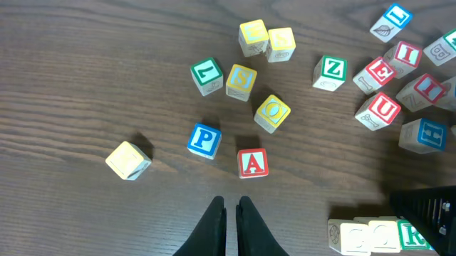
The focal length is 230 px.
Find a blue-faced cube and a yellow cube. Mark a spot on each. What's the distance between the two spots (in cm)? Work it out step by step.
Blue-faced cube: at (203, 144), depth ≈ 25.0 cm
Yellow cube: at (243, 75), depth ≈ 27.2 cm
Gap in the image plane ≈ 9.2 cm
Depth gap = 27.2 - 25.0 = 2.2 cm
Total distance = √(gap in the image plane² + depth gap²) = √(9.2² + 2.2²) = 9.5 cm
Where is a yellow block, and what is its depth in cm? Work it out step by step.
Location: (281, 36)
Edges: (270, 40), (293, 37)
Apparent size = √((293 - 270)² + (40 - 37)²) = 23 px
Physical size ≈ 3.0 cm
Distance from the camera = focal length · physical size / apparent size = 230 · 3.0 / 23 = 30.0 cm
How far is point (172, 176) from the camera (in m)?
0.271
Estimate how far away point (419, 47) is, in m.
0.323
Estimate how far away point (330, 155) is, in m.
0.281
